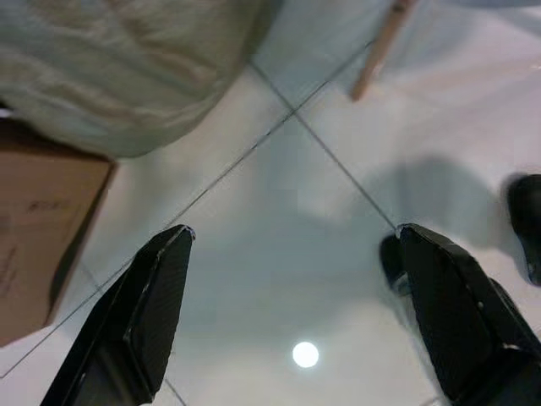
- What's the depth of the wooden chair leg at pixel column 381, row 51 in this frame in cm?
- 52.3 cm.
- which one closer to camera, the spot at pixel column 165, row 45 or the spot at pixel column 360, row 172?
- The spot at pixel column 165, row 45.
- Range to the spot at pixel column 407, row 81 in cm?
- 63.0 cm.
- Tell me the distance from the viewpoint to the spot at pixel column 24, row 59. In cm, please.
- 43.0 cm.
- The spot at pixel column 219, row 179 and the spot at pixel column 498, row 392: which of them is farther from the lens?
- The spot at pixel column 219, row 179.
- From the viewpoint of this shot, is the spot at pixel column 17, row 359 under 140 cm away?
- Yes.
